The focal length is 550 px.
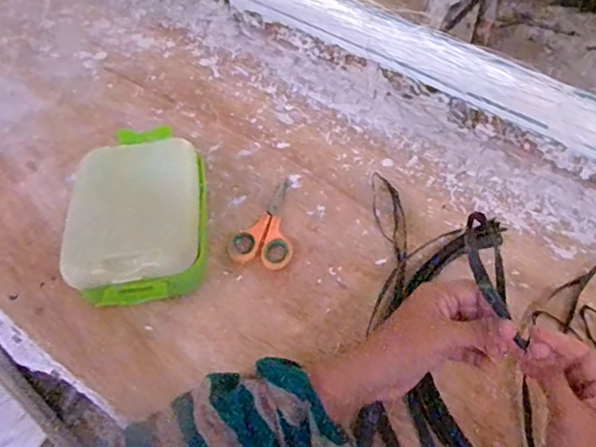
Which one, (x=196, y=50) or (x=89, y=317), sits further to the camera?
(x=196, y=50)

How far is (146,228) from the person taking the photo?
1.615 ft

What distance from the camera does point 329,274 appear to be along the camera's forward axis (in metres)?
0.54

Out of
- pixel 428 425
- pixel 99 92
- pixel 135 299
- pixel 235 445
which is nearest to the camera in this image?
pixel 235 445

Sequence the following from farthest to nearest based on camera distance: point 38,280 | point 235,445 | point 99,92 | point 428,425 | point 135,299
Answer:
point 99,92 > point 38,280 > point 135,299 > point 428,425 > point 235,445

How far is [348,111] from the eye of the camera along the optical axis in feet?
2.26

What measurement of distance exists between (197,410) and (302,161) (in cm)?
32.3

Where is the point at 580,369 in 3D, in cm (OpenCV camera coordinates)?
(19.8, 10.2, 38.0)

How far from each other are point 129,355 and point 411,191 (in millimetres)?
328

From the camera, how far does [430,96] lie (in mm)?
684

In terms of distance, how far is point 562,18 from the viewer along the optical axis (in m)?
2.24

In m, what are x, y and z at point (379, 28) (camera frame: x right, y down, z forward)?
(0.108, -0.260, 0.709)

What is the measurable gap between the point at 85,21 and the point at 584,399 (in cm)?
79.1

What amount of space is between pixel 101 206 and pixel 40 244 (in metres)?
0.10

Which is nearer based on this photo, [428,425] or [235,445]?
[235,445]

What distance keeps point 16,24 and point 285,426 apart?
712 mm

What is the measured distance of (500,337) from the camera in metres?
0.41

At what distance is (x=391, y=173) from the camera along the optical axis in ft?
2.05

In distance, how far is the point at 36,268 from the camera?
54.6 cm

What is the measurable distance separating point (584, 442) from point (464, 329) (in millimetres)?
105

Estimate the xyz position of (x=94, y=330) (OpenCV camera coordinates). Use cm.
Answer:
(-17.8, 9.3, 50.7)

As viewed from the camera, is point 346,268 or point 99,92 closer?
point 346,268

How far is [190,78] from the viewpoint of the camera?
2.391ft
